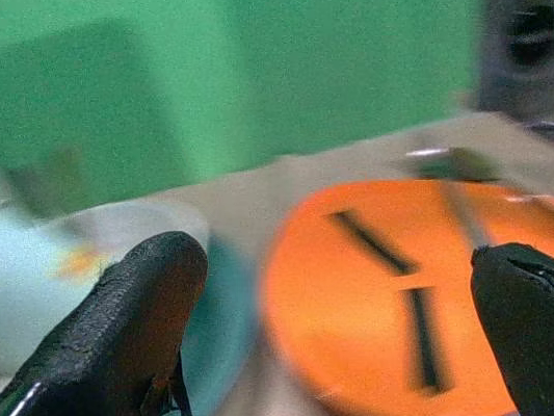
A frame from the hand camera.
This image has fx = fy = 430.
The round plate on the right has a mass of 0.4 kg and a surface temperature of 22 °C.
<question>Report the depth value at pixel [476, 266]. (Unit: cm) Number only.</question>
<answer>9.6</answer>
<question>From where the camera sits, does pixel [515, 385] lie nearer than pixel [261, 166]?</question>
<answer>Yes.</answer>
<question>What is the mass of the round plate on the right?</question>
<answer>0.4 kg</answer>
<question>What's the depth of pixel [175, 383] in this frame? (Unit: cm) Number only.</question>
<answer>8.8</answer>
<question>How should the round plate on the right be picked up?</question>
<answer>Grip it gently by the rim and keep it level so the things on it don't slide off.</answer>
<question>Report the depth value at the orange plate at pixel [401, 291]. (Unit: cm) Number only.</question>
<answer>27.2</answer>
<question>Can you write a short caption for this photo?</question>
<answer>A gripper reaches over a table where two dark strips lie on an orange plate.</answer>
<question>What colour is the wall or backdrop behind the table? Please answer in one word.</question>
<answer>Green</answer>
